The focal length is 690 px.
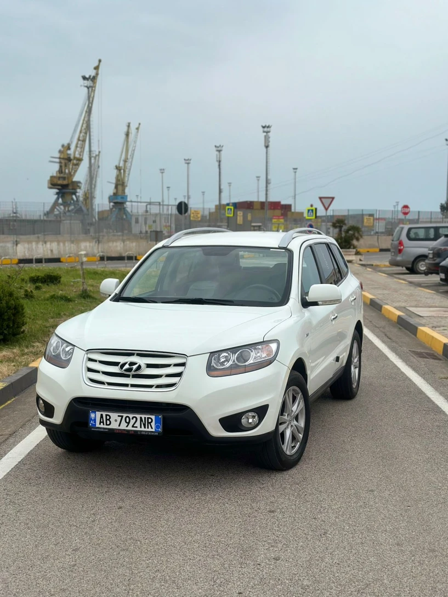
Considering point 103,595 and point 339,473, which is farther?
point 339,473

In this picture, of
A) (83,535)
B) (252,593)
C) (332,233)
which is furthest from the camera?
(332,233)

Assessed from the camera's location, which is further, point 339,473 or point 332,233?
point 332,233

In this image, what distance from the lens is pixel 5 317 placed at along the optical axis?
906cm

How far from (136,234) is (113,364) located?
137 feet

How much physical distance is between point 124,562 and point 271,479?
1.44 m

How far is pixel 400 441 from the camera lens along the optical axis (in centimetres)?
545

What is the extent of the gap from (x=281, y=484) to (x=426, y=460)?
3.92 feet

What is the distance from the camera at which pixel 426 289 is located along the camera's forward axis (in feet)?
63.3

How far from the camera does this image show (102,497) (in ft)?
13.9

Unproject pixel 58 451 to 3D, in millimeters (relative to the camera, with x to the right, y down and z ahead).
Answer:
(-1233, 1143, 5168)

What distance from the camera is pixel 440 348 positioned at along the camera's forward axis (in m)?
9.80

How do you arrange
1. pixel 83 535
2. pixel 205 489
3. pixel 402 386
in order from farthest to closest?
1. pixel 402 386
2. pixel 205 489
3. pixel 83 535

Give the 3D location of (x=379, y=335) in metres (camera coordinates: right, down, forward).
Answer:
(2.56, 0.61, 11.39)

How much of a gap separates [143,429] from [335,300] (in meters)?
1.95

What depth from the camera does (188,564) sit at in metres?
3.35

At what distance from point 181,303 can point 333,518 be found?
6.66ft

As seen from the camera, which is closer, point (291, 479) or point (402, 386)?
point (291, 479)

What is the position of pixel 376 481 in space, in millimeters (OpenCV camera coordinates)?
(1000, 1202, 4539)

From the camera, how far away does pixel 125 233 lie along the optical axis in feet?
148

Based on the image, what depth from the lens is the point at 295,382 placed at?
4.74 meters

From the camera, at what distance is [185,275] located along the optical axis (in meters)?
5.73

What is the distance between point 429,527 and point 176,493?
59.6 inches
